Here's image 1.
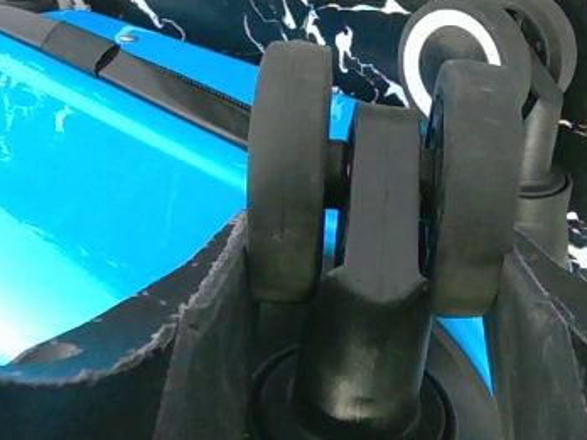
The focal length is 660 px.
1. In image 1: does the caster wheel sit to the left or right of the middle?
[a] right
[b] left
a
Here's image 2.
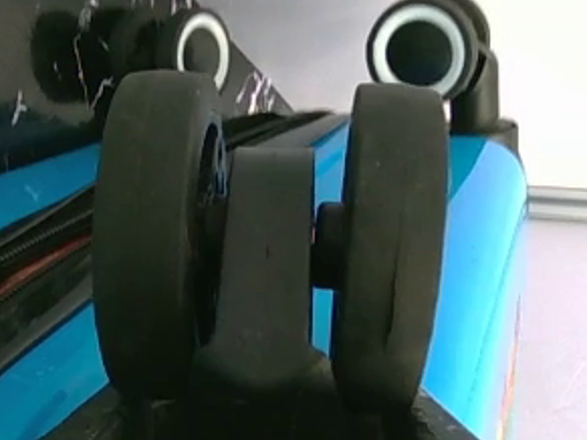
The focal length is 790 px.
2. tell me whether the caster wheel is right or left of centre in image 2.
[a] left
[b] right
a
